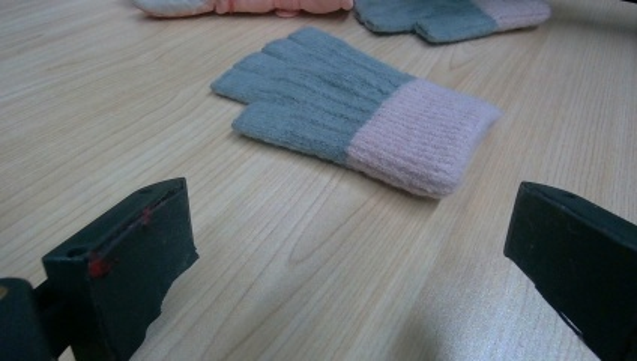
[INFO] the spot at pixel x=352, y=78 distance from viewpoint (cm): 20
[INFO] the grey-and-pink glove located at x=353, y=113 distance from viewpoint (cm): 17
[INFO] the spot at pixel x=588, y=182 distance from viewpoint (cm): 16
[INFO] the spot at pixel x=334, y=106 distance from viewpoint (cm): 18
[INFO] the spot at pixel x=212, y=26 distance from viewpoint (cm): 27
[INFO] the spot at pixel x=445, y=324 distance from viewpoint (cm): 12
